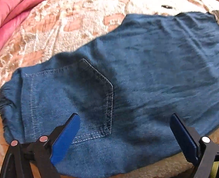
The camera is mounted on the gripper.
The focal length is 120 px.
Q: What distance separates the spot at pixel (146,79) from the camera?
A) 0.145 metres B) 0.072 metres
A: A
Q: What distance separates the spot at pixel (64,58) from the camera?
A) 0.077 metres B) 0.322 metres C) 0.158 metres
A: C
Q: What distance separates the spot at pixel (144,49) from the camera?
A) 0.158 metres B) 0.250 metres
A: A
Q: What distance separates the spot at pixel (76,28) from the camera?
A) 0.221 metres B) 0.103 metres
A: A
